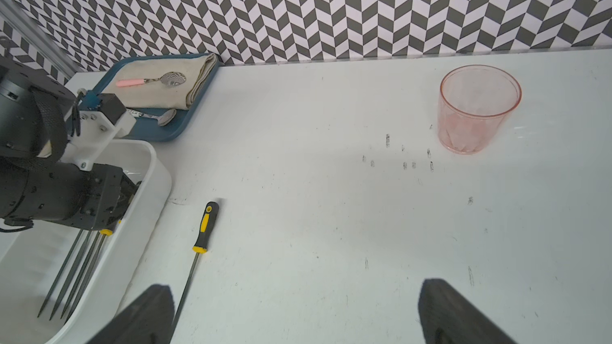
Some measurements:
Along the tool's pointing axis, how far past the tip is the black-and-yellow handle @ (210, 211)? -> 21.7 cm from the fingertips.
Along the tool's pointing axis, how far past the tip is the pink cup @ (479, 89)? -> 24.7 cm from the fingertips.
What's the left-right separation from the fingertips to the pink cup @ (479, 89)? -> That's 23.2 cm right.
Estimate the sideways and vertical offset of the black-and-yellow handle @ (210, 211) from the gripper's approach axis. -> You'd move 8.9 cm left and 15.9 cm down.
